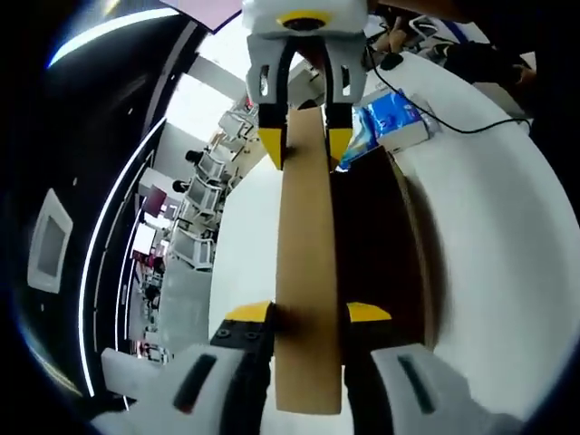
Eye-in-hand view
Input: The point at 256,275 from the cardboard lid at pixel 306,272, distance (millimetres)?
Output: 468 mm.
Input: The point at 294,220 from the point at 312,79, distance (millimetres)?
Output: 2689 mm.
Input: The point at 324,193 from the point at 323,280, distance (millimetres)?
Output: 63 mm.
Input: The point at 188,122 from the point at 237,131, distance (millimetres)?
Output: 1884 mm.
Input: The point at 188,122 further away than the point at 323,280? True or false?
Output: True.
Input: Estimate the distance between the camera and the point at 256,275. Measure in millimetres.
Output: 547 mm.
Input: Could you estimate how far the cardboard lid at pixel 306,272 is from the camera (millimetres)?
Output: 121 mm.
